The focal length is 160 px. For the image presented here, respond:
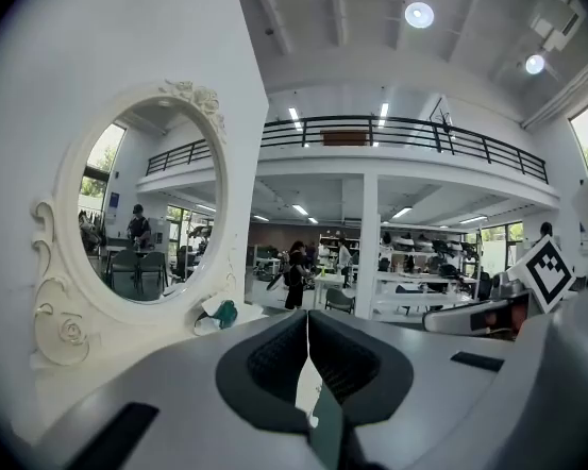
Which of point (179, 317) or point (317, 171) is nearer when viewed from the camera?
point (179, 317)

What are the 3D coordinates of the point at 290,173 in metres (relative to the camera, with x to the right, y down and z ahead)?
(-0.059, -1.004, 2.535)

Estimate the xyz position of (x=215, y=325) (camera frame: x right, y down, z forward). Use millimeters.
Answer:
(-219, 250, 388)

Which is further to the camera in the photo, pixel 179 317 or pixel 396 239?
pixel 396 239

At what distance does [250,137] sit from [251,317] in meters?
0.799

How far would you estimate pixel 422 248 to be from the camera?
200.7 cm

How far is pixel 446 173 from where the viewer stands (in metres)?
1.860

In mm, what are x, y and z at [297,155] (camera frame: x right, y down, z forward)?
(42, -1284, 2438)

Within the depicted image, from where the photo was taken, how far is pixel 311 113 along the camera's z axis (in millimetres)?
3860

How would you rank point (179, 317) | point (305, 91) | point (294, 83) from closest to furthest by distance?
1. point (179, 317)
2. point (294, 83)
3. point (305, 91)

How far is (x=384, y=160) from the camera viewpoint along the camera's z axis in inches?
83.66

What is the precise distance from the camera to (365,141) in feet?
7.755

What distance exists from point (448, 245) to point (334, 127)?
9.087 ft

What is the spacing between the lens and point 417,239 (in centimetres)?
214.8

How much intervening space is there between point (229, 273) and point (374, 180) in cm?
233.9

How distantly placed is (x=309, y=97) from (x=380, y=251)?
4.059 meters

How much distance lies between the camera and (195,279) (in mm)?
474

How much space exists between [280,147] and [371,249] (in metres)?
2.268

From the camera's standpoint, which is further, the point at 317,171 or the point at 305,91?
the point at 305,91

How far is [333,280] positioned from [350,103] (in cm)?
439.4

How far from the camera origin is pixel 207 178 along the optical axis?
10.358 ft

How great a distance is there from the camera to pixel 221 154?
0.498 metres

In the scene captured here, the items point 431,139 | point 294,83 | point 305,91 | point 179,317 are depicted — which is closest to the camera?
point 179,317
